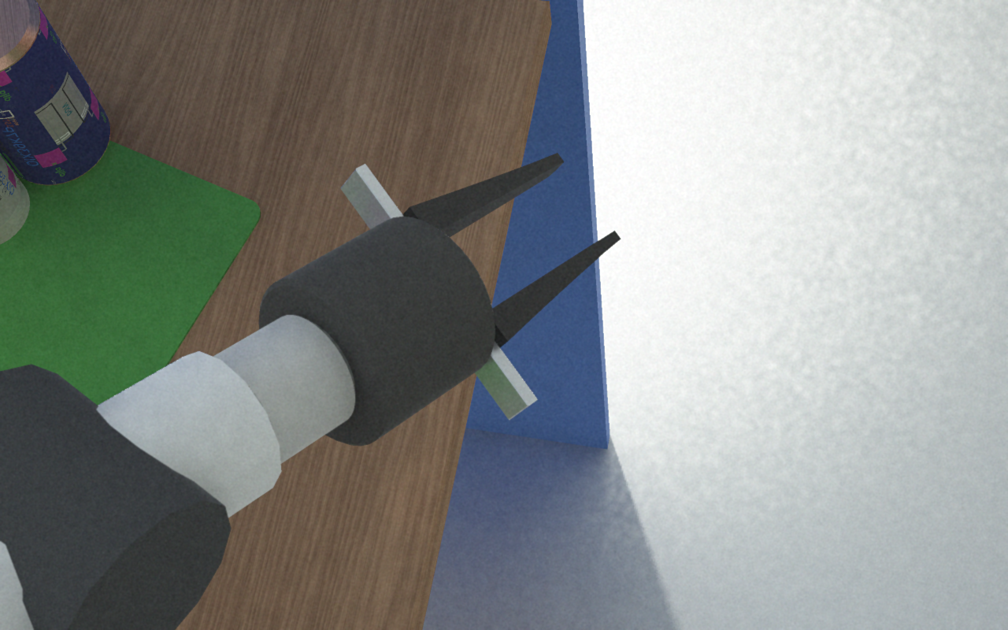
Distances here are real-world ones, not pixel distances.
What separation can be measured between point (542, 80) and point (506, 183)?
18.03 inches

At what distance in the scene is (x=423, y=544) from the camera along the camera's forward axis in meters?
0.75

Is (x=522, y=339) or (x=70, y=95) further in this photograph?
(x=522, y=339)

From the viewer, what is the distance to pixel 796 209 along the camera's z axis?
187.7cm

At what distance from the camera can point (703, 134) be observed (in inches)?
76.30

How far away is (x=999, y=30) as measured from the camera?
1966 millimetres

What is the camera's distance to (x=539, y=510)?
1.73 m

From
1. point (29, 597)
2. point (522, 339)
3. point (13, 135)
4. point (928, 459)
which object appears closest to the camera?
point (29, 597)

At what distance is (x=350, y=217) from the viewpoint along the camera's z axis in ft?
2.76

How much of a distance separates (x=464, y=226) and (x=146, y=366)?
0.29 meters

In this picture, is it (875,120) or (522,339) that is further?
(875,120)

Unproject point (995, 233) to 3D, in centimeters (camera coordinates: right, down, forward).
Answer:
(63.9, -10.6, 183.6)

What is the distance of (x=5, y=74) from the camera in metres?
0.76

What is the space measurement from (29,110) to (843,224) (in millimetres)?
1283

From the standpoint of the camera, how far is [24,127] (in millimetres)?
805

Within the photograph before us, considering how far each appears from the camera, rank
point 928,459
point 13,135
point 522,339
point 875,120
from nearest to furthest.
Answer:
point 13,135 < point 522,339 < point 928,459 < point 875,120

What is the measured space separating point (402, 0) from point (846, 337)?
104.5 centimetres

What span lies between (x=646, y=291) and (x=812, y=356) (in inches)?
8.93

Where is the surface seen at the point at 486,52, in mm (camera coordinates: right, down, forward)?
(-11, -164, 882)

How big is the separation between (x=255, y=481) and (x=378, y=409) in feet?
0.18

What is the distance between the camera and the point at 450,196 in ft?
1.90

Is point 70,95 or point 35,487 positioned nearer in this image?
point 35,487

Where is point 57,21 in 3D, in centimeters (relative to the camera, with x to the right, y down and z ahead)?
(-29.2, -19.1, 92.3)
